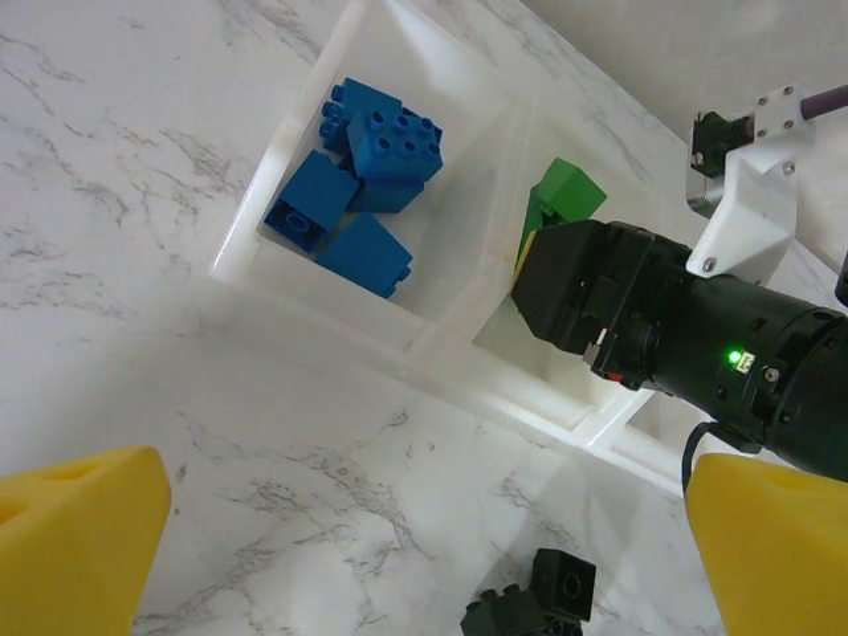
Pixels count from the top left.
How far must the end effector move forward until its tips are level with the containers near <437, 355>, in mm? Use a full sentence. The axial distance from the jaws to the containers near <437, 355> is 162mm.
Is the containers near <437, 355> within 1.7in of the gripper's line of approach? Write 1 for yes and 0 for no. 0
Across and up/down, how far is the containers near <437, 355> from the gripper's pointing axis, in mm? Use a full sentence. To center the containers near <437, 355> on the tool axis, the gripper moves 4mm to the right and 82mm down.
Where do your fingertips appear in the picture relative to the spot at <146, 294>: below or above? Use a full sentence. In the picture, the fingertips are below the spot at <146, 294>.
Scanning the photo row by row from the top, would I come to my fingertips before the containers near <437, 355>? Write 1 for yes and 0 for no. 0.
